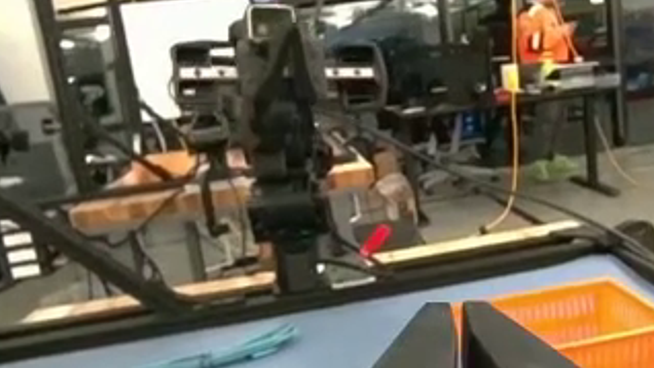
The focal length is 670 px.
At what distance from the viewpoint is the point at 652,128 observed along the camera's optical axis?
14.961 ft

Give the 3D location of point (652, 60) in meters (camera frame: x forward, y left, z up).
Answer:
(4.502, -2.241, 0.853)

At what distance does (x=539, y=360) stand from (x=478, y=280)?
0.696 meters

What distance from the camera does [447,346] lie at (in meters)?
0.083

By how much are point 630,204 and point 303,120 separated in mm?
3704

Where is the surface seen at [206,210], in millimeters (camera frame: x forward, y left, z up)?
(1790, 303, -71)

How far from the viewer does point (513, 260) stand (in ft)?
2.531

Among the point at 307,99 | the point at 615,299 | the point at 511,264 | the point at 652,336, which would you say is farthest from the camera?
the point at 511,264

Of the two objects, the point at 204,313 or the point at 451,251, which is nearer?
the point at 204,313

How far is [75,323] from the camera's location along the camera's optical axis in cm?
79.3

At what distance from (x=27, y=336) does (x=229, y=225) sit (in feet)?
3.434

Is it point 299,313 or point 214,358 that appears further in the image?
point 299,313

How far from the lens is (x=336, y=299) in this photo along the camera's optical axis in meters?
0.755

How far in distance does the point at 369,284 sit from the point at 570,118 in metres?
3.825

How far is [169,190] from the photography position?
6.118 ft

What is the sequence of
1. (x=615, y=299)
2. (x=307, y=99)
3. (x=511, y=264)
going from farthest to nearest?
(x=511, y=264), (x=307, y=99), (x=615, y=299)

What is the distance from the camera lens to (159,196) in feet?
5.967

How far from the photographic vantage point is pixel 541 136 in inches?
165.36

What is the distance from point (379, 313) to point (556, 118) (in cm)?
378.1

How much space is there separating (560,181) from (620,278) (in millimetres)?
3833

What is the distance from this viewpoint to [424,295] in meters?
0.747

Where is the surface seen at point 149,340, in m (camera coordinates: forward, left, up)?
(0.748, 0.189, -0.169)

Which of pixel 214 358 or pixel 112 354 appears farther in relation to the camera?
pixel 112 354
